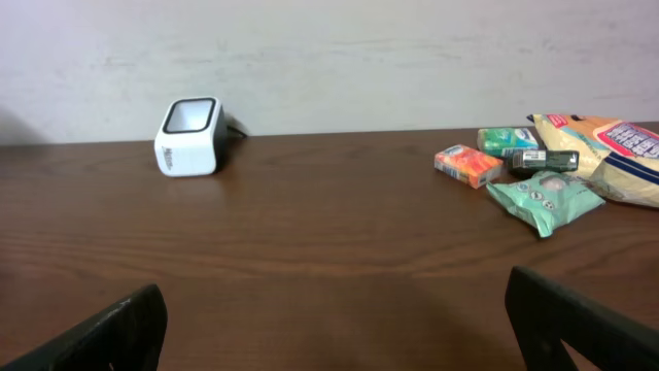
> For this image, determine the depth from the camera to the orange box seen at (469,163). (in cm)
Looks like 43.0 cm.
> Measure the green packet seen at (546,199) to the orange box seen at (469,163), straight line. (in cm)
That's roughly 10.2 cm.
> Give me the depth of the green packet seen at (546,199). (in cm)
About 35.1 cm.
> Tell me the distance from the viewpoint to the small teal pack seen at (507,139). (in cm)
Its depth is about 47.6 cm.
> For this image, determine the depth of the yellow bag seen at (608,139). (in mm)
Close to 419 mm.
